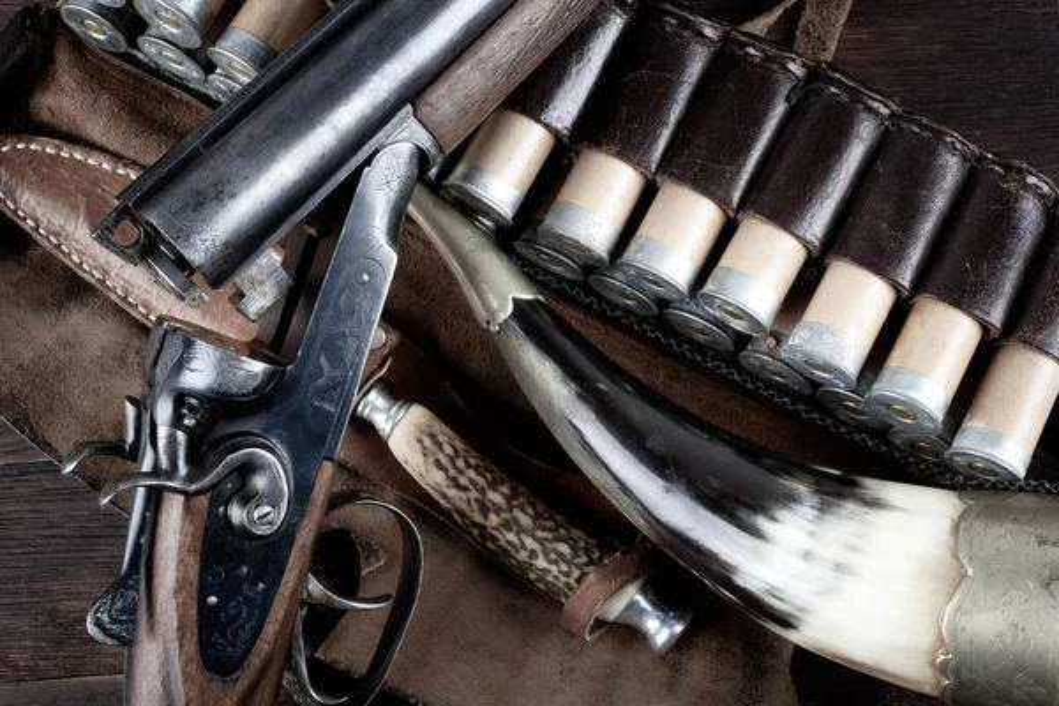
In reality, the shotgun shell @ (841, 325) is 0.021m wide.
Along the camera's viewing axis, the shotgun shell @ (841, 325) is 0.511m out.
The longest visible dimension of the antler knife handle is 0.113m.
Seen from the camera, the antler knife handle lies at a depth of 0.534m.
